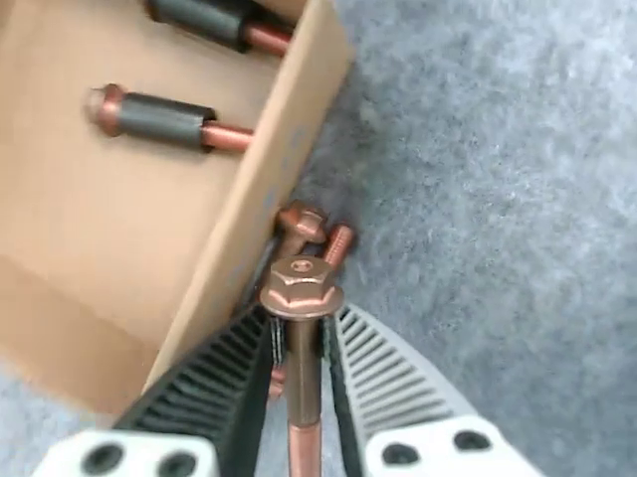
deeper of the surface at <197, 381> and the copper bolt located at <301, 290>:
The copper bolt located at <301, 290>
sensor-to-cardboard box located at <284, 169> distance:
152 millimeters
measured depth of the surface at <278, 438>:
193 millimeters
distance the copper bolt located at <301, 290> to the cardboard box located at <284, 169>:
49 millimeters
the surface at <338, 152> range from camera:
172 millimeters
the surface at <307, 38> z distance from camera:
120 millimeters
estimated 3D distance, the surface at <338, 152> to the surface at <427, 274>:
58 millimeters
